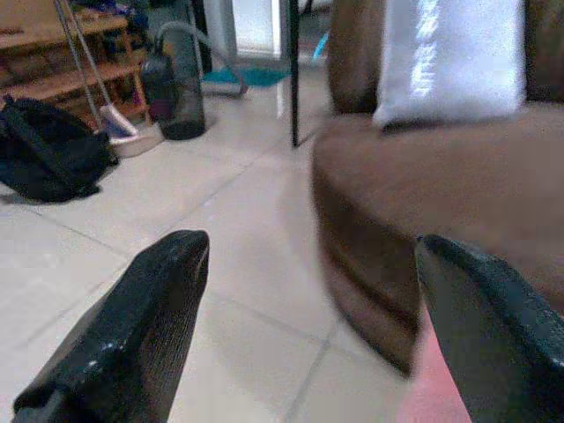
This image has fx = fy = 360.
### Is the gap between the camera and the point at [430, 170] smaller than 120 centimeters? (Y/N)
Y.

### Can you tell if the point at [40, 330] is closer to the camera than the point at [420, 14]? (Y/N)
N.

### Given 11 centimeters, is the point at [497, 349] nearer the camera than that? (Y/N)
Y.

### Tell me how far into the scene the point at [423, 198] sits, measured from the camera.
Roughly 47.8 centimeters.

